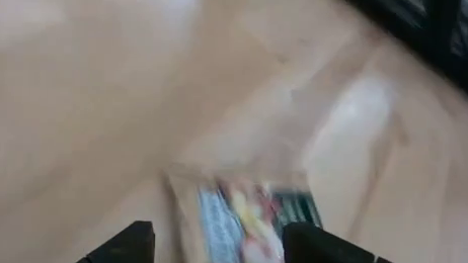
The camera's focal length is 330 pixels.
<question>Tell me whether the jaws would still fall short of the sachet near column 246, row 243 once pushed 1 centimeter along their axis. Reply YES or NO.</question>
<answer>YES.</answer>
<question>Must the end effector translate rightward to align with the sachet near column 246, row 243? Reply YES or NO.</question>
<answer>YES.</answer>
